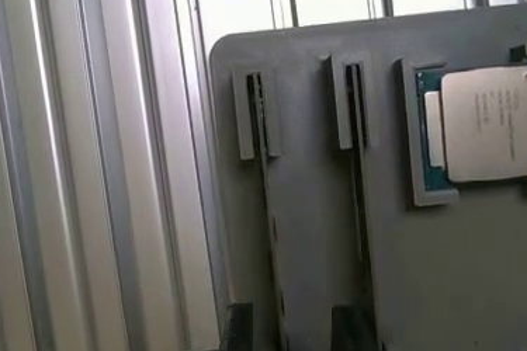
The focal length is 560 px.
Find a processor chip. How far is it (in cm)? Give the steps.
Position in the image: (492, 115)
Endpoints: (490, 67), (499, 178)
Apparent size = √((499 − 490)² + (178 − 67)²) = 111 px
Real size ≈ 4.2 cm
Distance from the camera = focal length × real size ÷ apparent size = 560 × 4.2 ÷ 111 = 21.2 cm
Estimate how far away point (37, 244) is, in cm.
23.7
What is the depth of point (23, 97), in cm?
23.5
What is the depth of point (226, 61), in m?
0.224
